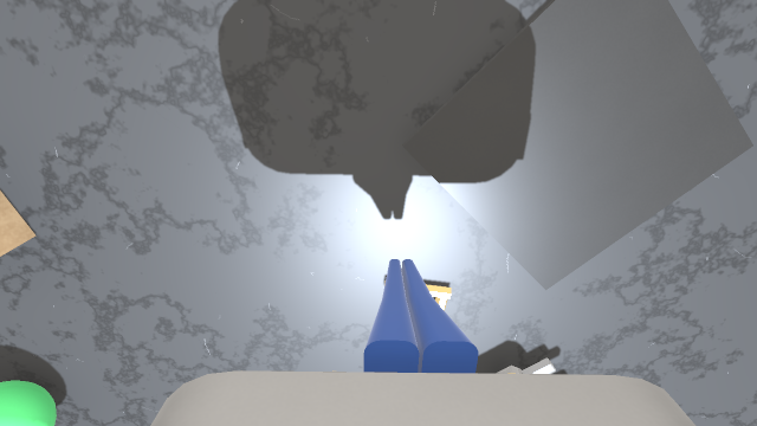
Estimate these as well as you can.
| Image up/down needed from the gripper's centerline for the tile at x=581, y=131 | Up. |
| the tile at x=581, y=131 left or right of hand | Right. |
| the tile at x=581, y=131 offset from the jaw tips along pointing direction | 2 cm. |
